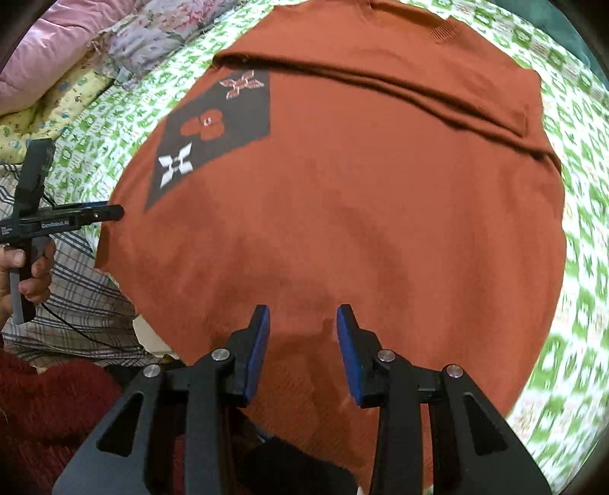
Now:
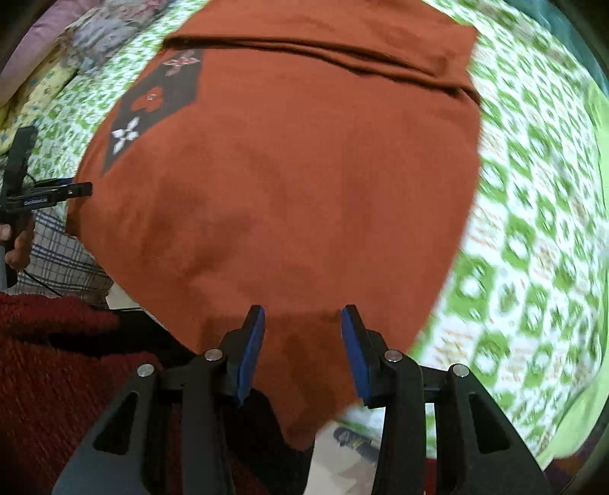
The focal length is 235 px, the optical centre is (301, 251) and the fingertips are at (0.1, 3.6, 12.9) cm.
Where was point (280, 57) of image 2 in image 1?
[365, 94]
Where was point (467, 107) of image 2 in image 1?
[553, 174]
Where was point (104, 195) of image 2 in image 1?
[149, 236]
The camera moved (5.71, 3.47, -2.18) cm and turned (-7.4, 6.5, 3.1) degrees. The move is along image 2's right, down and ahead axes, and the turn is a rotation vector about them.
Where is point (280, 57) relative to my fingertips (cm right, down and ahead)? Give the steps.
In image 1: (365, 94)
Lens distortion: too large to triangulate
Depth by eye ≈ 19.6 cm
Right of the camera ≈ -2.3 cm
Down from the camera ≈ -21.7 cm
From the fingertips = (right, down, depth) - fingertips = (-2.3, -21.7, 19.6) - (0.1, 3.6, 12.9) = (-2.4, -25.3, 6.7) cm
Would the fingertips close on that exact spot? no
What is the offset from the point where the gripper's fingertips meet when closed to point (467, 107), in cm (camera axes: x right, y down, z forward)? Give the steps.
In image 1: (553, 174)
Lens distortion: too large to triangulate
Depth by eye ≈ 14.4 cm
Right of the camera ≈ 15.3 cm
Down from the camera ≈ -13.2 cm
From the fingertips = (right, down, depth) - fingertips = (15.3, -13.2, 14.4) - (0.1, 3.6, 12.9) = (15.2, -16.8, 1.5) cm
Would the fingertips close on that exact spot? no
